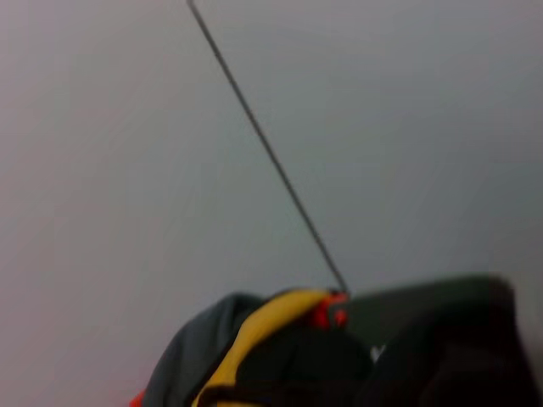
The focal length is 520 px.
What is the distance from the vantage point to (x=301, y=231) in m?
0.446

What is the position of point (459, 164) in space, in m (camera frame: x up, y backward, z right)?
(0.040, -0.504, 0.187)

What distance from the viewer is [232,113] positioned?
1.461 ft

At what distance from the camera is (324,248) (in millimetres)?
451

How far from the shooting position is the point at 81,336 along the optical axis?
1.262 feet

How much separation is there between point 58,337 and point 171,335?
8.1 centimetres

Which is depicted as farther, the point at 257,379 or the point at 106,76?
the point at 106,76

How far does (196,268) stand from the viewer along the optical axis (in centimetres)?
41.4

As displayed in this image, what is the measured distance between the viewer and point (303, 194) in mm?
454

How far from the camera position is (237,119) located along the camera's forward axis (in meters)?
0.446

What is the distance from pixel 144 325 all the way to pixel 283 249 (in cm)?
12.7

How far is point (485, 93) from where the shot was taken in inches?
19.95

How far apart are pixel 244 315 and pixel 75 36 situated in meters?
0.260

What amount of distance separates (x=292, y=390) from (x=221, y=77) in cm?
28.3

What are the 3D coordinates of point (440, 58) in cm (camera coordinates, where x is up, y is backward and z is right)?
(13.8, -49.0, 16.4)

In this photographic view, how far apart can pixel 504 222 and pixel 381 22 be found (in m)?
0.233

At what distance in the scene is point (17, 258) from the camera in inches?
15.07

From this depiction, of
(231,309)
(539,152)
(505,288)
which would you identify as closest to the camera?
(505,288)

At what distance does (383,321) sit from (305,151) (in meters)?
0.189

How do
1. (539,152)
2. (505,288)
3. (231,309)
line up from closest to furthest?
(505,288) → (231,309) → (539,152)

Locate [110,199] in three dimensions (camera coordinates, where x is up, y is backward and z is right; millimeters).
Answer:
(5, -406, -122)

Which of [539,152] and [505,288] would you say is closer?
[505,288]
